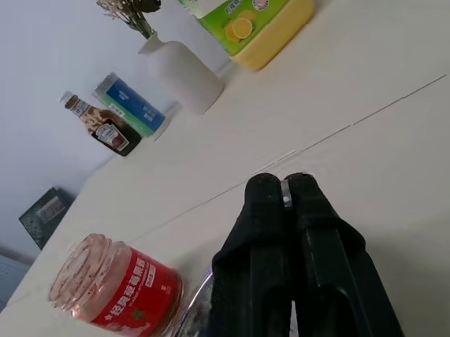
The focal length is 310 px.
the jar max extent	94 mm
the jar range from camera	225 mm
